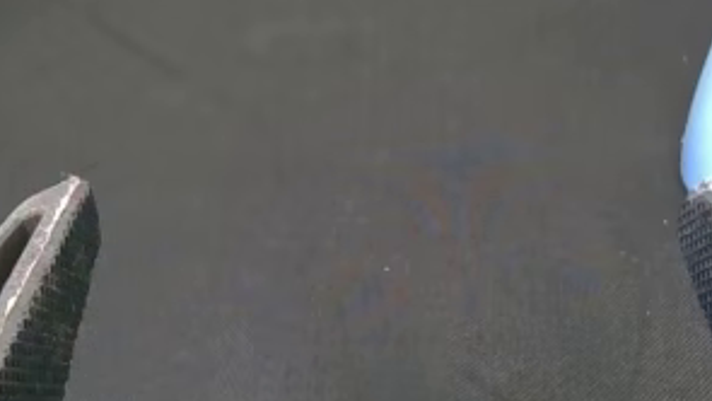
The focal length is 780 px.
The distance between the lens and the surface at column 652, row 353 is 34 centimeters.
A string stretched from the surface at column 138, row 380 to the surface at column 423, row 363 would measure 12 centimeters.
The surface at column 27, row 148 lies at roughly 42 centimeters from the camera.
The depth at the surface at column 138, row 380 is 33 centimeters.
The z-distance from the camera to the surface at column 423, row 363 is 34 centimeters.
